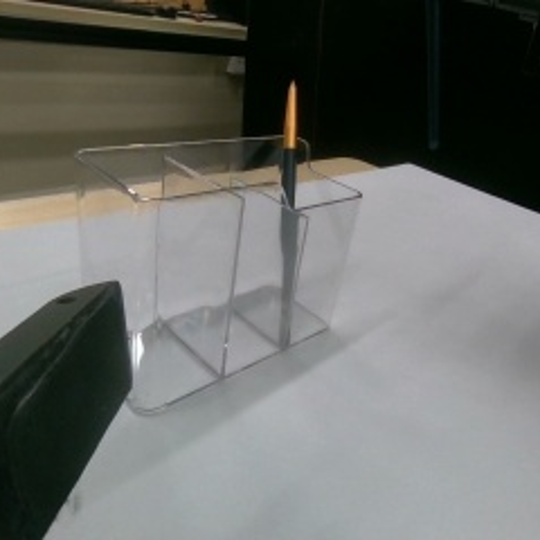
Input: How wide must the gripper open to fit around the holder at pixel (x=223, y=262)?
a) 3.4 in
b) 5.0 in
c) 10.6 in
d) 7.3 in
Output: b) 5.0 in
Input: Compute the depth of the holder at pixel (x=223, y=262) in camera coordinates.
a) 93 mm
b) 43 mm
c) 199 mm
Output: c) 199 mm
